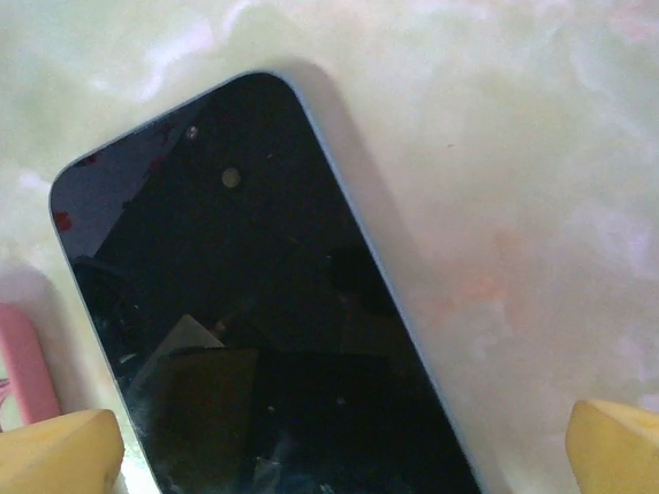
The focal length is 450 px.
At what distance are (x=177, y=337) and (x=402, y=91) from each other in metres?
0.084

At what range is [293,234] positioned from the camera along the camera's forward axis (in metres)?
0.106

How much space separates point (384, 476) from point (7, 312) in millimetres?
105

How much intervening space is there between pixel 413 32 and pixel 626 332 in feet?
0.299

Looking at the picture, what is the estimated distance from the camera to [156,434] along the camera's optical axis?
0.107 metres

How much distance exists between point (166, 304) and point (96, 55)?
0.075 metres

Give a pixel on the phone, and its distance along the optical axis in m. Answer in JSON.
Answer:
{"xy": [264, 320], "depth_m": 0.106}

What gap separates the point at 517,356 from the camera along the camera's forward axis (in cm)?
10.7

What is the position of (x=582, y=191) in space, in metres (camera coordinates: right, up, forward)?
(0.062, 0.014, 0.108)

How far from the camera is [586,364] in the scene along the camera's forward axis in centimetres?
10.5

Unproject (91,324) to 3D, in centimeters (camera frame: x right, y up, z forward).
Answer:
(-5.9, -1.9, 11.1)

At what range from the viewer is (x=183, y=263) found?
10.9 centimetres

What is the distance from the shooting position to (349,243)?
104mm

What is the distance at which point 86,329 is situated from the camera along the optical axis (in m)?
0.121

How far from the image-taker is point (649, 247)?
105mm
